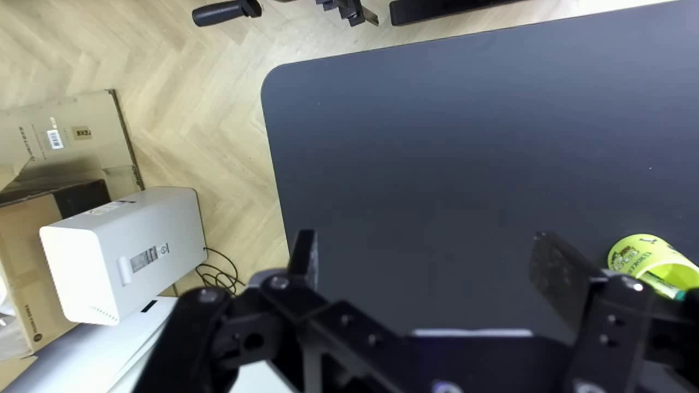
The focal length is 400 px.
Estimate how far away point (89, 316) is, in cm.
132.7
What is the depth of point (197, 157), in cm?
161.2
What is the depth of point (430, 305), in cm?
71.4
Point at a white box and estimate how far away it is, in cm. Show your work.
Pixel: (125, 250)
Endpoints: (111, 202), (148, 303)
Size in pixels = √((148 − 111)² + (303 − 202)²) = 108 px
True size ≈ 38.6 cm
Depth = focal length × true size / size in pixels = 400 × 38.6 / 108 = 143.0 cm
